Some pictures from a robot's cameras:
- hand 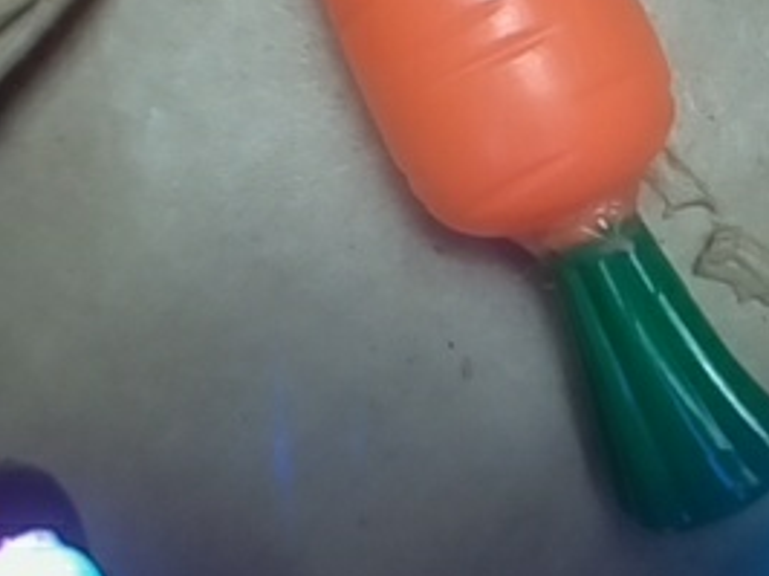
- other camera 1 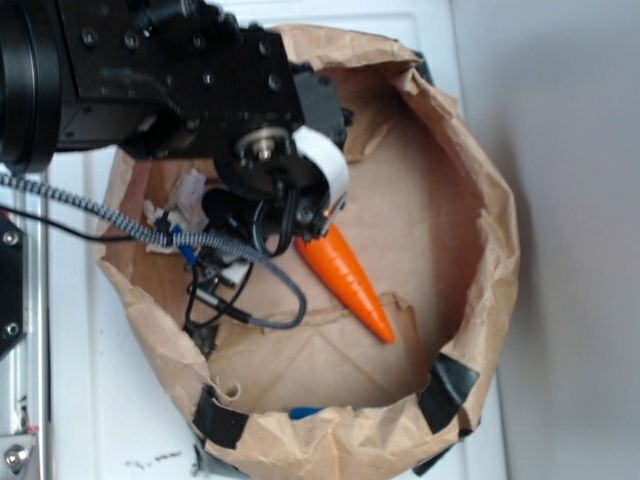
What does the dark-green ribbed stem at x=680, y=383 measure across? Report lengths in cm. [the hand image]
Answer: about 1.6 centimetres
